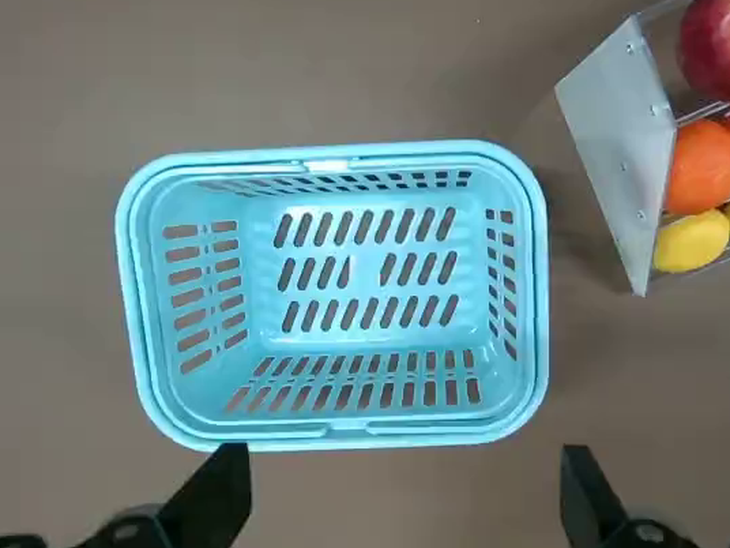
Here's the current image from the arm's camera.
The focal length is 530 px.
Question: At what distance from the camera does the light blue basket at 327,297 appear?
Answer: about 58.1 cm

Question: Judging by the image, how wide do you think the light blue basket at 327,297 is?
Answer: about 32.0 cm

